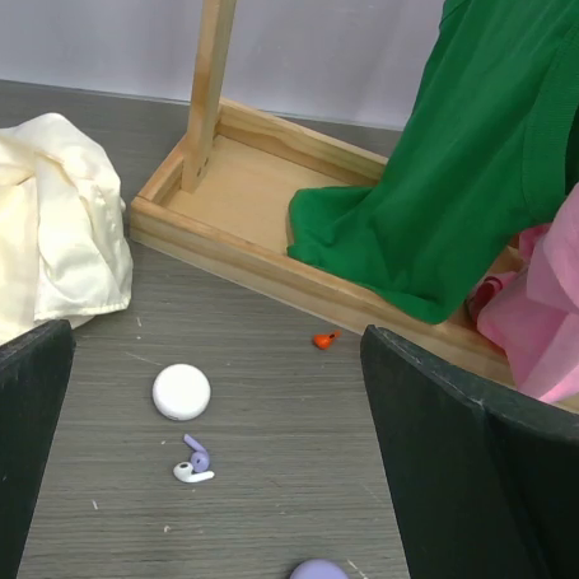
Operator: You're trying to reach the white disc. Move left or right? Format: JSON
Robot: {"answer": "left"}
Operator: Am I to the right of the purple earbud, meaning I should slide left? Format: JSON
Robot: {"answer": true}
